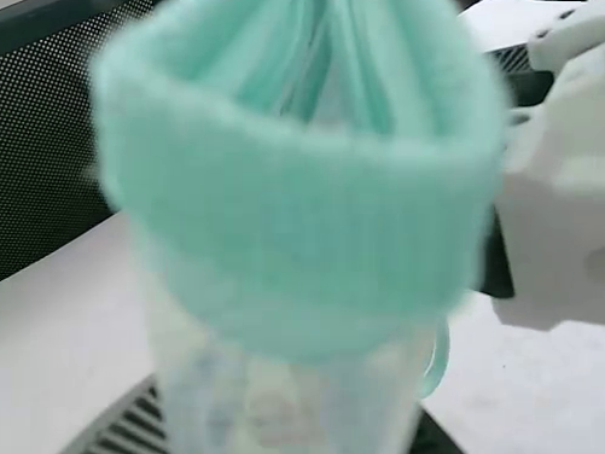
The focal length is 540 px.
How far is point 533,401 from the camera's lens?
0.239 m

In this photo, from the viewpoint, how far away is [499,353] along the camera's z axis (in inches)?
10.40

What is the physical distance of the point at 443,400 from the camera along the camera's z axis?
0.255 metres

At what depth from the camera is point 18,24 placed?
0.432 meters

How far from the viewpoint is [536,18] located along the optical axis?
55.1cm

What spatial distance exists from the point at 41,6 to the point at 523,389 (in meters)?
0.441

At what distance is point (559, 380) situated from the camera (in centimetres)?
24.2

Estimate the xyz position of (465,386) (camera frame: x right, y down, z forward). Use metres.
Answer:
(0.076, 0.075, 0.256)

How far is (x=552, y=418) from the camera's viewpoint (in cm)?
23.0

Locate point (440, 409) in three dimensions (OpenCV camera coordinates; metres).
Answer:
(0.063, 0.084, 0.252)

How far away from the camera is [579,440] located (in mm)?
220

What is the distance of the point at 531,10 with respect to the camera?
0.573 meters

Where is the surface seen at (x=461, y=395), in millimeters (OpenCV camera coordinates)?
(73, 78, 254)
